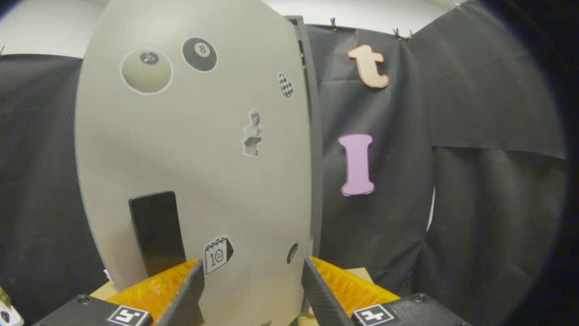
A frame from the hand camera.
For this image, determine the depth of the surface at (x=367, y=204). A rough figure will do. The depth is 98 centimeters.
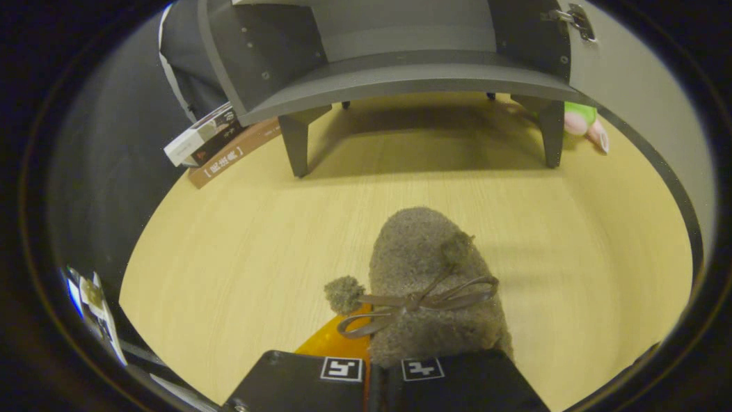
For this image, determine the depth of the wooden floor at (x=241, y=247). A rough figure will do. The depth is 24 centimeters.
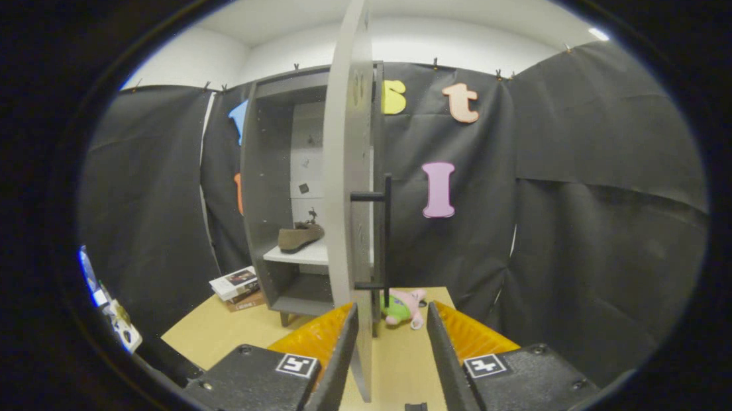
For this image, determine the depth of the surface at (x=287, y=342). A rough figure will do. The depth is 8 centimeters.
